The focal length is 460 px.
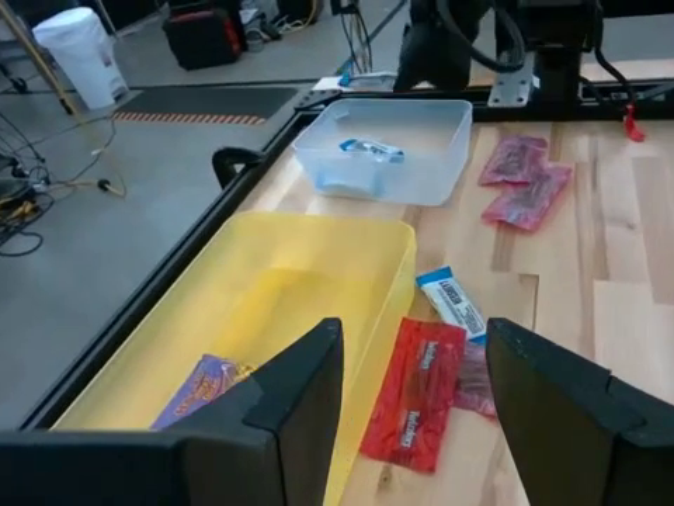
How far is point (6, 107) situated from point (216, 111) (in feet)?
7.098

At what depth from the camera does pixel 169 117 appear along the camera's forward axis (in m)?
3.310

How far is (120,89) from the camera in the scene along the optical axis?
3859 mm

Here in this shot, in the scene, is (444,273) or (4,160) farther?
(4,160)

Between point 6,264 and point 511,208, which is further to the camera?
point 6,264

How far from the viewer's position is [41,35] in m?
3.395

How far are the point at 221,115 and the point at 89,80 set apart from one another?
4.321ft

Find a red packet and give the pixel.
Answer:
(412, 394)

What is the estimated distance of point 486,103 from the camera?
0.595 metres

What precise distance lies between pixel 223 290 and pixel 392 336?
185 millimetres

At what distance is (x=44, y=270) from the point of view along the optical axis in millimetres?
2158

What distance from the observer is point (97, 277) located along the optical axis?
2018 mm

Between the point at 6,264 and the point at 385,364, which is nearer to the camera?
the point at 385,364

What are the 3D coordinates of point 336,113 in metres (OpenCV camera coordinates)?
(0.000, -0.181, 0.595)

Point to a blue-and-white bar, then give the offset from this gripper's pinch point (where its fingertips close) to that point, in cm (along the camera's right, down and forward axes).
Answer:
[452, 304], offset (7.7, 2.2, 26.2)

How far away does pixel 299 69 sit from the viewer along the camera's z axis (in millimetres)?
3474

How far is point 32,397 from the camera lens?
5.162ft

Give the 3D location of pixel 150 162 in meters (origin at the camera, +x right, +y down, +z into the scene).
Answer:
(-1.099, -0.538, 2.802)

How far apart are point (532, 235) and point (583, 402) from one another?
0.392 meters
